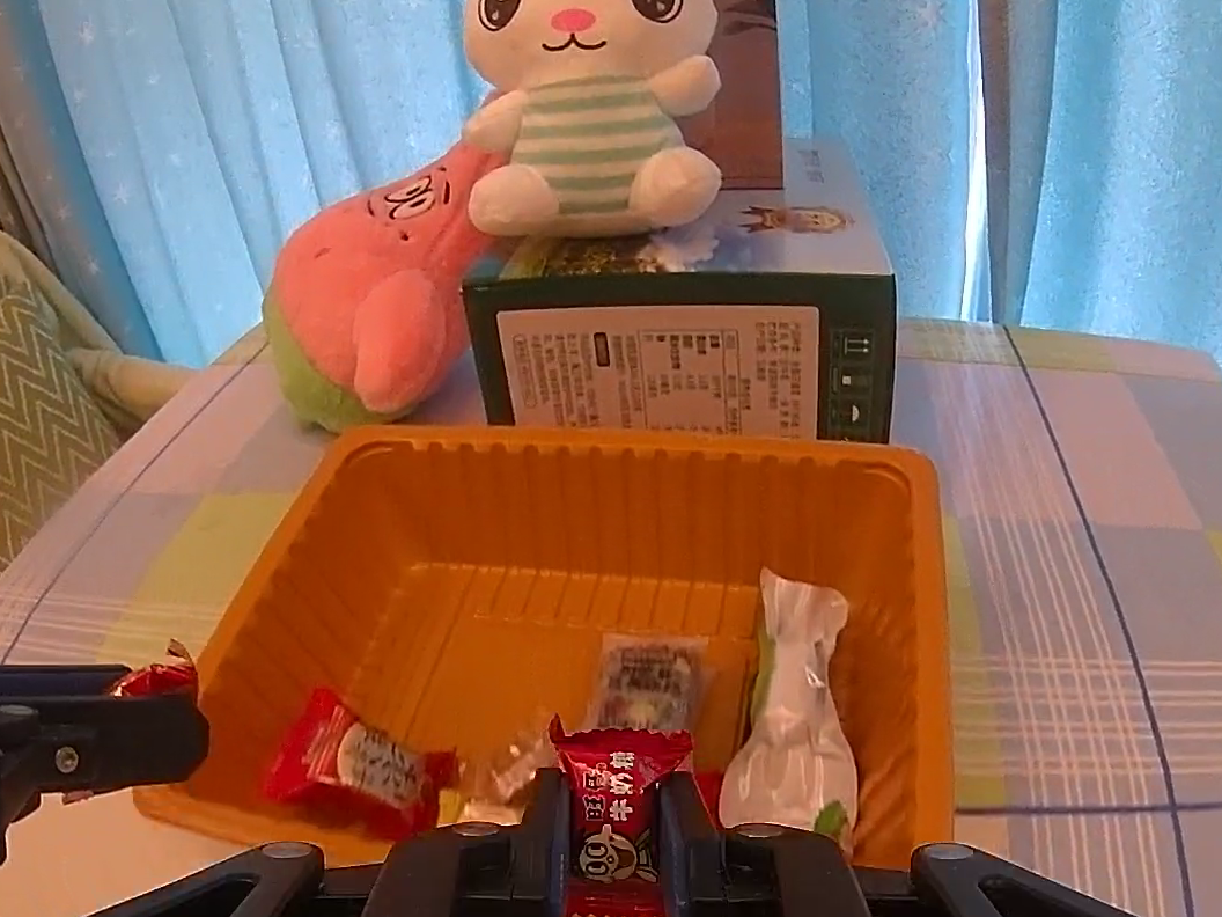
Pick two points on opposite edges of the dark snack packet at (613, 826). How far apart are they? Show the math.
True span ≈ 3.1 cm
Endpoints: (605, 916), (622, 729)
Apparent span = √((622 - 605)² + (916 - 729)²) = 188 px
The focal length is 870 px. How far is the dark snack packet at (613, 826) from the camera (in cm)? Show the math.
Distance from the camera = focal length × true span / apparent span = 870 × 3.1 / 188 = 14.3 cm
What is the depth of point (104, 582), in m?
0.453
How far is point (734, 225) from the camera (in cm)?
40.5
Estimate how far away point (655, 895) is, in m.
0.130
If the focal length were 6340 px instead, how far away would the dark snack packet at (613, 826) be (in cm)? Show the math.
Distance from the camera = focal length × true span / apparent span = 6340 × 3.1 / 188 = 104.5 cm
